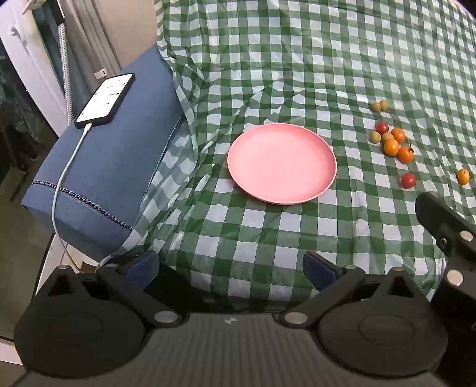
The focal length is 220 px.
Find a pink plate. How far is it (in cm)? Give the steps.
Position in the image: (282, 163)
Opposite edges: (227, 157), (337, 170)
Size in pixels = sqrt((337 - 227)^2 + (170 - 157)^2) = 111 px
Real size ≈ 19.8 cm
Distance from the camera = focal length * real size / size in pixels = 220 * 19.8 / 111 = 39.2 cm
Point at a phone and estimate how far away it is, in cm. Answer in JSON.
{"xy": [105, 100], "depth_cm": 31.5}
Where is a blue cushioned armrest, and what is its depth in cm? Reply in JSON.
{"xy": [119, 167], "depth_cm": 29.1}
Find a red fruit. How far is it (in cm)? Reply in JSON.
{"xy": [408, 180], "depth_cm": 32.2}
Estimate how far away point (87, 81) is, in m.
0.626
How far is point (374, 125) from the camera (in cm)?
43.5
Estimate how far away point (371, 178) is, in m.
0.359
